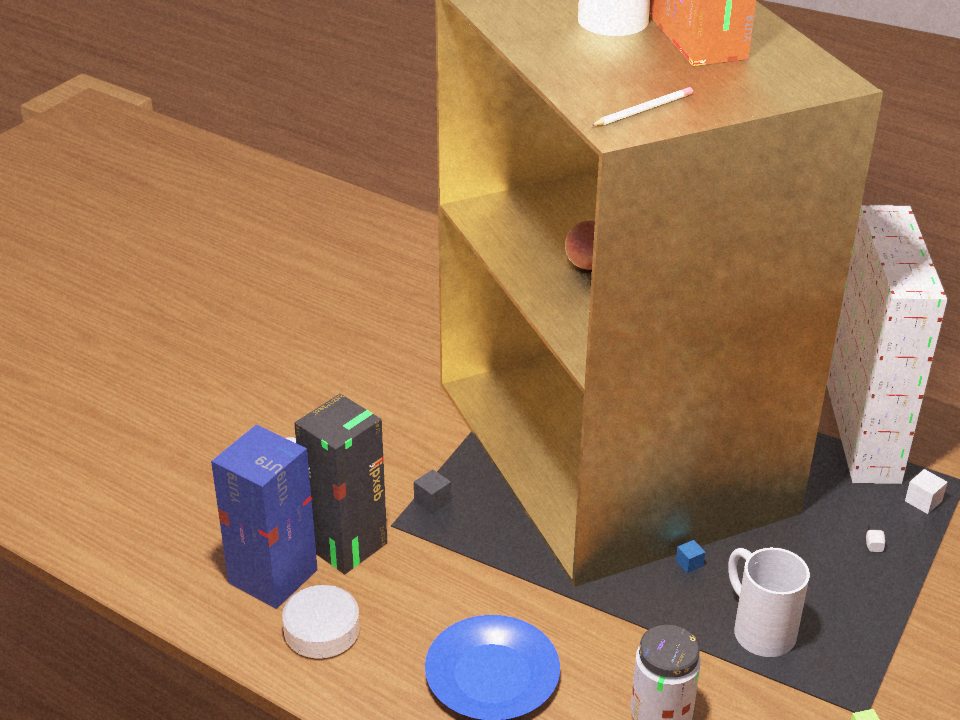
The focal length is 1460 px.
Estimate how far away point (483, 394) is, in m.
1.977
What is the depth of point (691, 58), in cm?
149.2
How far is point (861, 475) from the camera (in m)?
1.842
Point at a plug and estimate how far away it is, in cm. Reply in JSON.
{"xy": [875, 538], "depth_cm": 174.7}
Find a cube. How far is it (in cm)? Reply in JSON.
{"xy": [432, 491], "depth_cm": 178.6}
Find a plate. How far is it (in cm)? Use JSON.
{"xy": [492, 667], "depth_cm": 160.9}
